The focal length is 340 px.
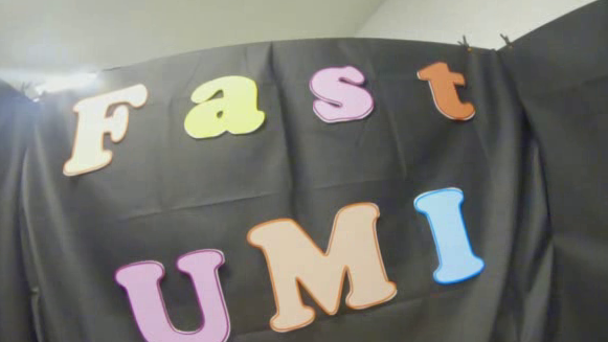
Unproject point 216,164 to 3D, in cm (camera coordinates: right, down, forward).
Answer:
(-25.7, -3.0, 99.5)

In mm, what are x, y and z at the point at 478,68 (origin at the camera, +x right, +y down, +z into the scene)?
(649, -506, 1188)

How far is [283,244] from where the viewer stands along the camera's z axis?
2.983 ft

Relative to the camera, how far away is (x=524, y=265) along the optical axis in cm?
87.4

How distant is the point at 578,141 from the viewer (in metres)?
0.82

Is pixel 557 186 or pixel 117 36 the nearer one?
pixel 557 186

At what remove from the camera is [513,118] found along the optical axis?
1.04 meters

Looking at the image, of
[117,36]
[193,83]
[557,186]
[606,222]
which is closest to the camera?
[606,222]

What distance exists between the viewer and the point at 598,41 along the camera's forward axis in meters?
0.72

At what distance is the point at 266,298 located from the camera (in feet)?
2.79

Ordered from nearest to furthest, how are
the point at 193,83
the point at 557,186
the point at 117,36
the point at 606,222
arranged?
the point at 606,222
the point at 557,186
the point at 193,83
the point at 117,36

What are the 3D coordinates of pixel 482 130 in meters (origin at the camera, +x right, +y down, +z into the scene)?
(0.611, -0.196, 1.095)

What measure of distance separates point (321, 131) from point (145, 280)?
719mm

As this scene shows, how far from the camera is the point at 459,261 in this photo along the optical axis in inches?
35.70

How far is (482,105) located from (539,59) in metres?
0.31

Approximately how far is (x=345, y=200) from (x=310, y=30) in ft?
9.52

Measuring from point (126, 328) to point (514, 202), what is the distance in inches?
49.48

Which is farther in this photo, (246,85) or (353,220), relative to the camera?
(246,85)

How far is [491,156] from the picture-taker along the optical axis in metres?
1.04

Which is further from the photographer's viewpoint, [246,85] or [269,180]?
[246,85]

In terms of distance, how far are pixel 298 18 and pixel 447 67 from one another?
2328mm

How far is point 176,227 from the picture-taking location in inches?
35.93

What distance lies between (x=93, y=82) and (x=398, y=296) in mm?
1373
